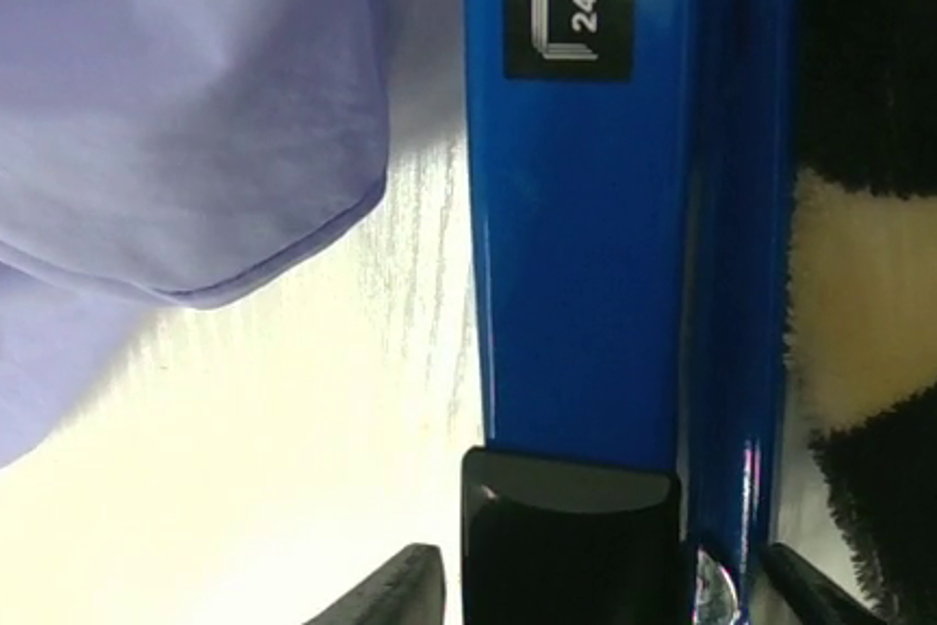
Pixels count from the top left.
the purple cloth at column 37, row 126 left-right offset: 54 mm left
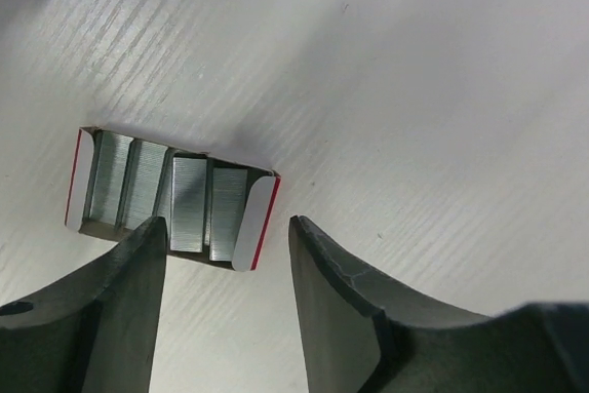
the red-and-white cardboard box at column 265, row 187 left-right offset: 14 mm right
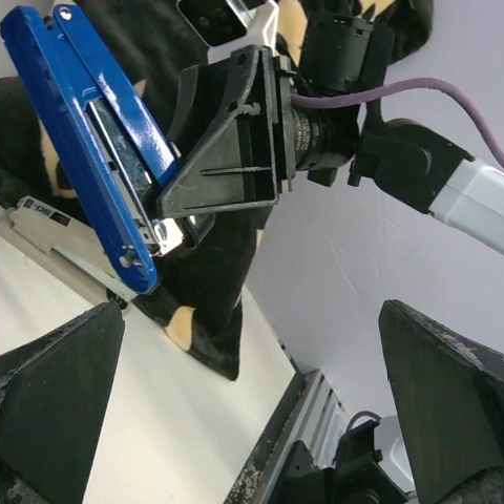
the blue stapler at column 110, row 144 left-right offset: 74 mm left
